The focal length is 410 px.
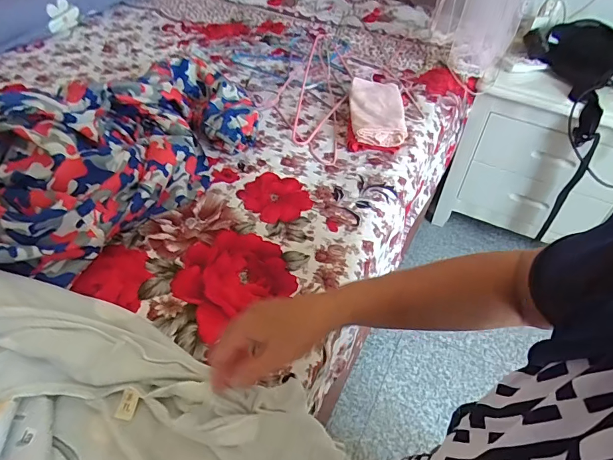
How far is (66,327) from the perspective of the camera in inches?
17.53

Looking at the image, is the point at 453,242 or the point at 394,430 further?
the point at 453,242

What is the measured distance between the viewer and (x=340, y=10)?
115.6cm

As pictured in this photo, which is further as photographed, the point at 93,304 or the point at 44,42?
the point at 44,42

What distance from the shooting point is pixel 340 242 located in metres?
0.60

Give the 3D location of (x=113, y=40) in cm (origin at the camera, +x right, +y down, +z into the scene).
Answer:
(-46.9, -46.3, 103.5)

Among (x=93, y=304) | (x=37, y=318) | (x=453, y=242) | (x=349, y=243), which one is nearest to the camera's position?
(x=37, y=318)

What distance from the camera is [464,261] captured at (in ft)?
1.27

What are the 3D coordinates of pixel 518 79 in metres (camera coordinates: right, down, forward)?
(0.541, -0.384, 1.008)

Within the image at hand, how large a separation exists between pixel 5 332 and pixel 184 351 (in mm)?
178

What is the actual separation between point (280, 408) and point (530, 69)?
3.473 ft

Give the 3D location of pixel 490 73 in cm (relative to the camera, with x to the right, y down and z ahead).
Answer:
(47.4, -40.2, 102.2)

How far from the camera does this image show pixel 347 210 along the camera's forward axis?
647 millimetres

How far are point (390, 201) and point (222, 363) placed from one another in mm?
404

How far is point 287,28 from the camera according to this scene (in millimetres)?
1114

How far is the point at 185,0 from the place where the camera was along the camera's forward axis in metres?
1.21

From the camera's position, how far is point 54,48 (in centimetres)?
100.1

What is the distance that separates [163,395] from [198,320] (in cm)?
10.7

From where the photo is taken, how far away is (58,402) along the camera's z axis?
428 millimetres

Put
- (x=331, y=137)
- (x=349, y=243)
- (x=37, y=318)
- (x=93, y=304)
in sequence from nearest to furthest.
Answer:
(x=37, y=318) → (x=93, y=304) → (x=349, y=243) → (x=331, y=137)

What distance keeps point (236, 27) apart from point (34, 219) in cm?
80.5

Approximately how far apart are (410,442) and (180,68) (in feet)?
2.95
